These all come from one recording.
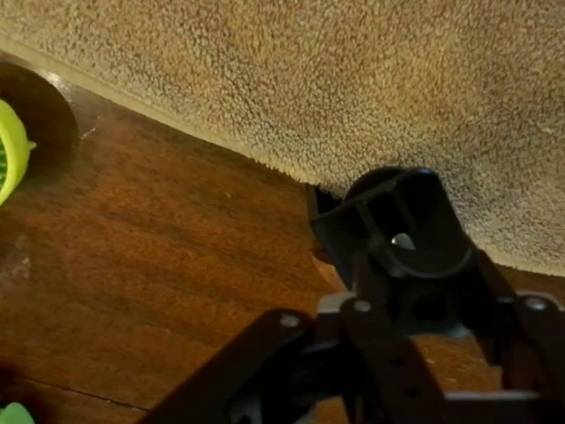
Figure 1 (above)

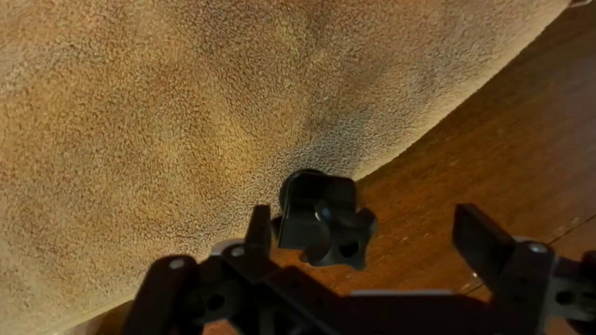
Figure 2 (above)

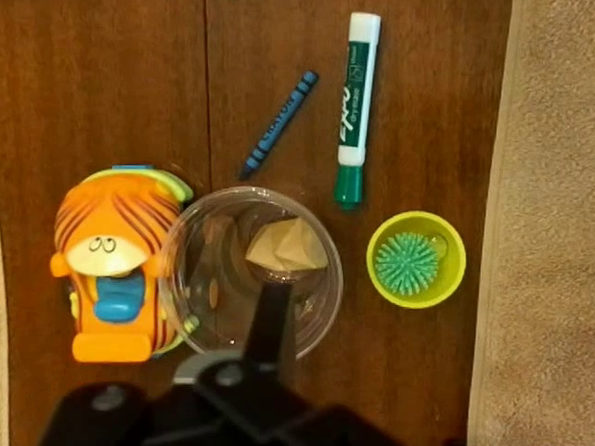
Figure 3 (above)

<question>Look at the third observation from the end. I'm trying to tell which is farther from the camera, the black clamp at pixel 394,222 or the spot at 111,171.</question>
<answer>the spot at 111,171</answer>
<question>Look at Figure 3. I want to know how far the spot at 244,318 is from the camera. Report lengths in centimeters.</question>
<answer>46.1 cm</answer>
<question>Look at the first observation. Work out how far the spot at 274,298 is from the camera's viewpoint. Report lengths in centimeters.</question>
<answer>28.2 cm</answer>
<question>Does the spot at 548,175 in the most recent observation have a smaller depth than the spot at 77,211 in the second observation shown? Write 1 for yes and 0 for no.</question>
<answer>0</answer>
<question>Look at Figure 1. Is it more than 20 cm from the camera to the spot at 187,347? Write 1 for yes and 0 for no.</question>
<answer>1</answer>
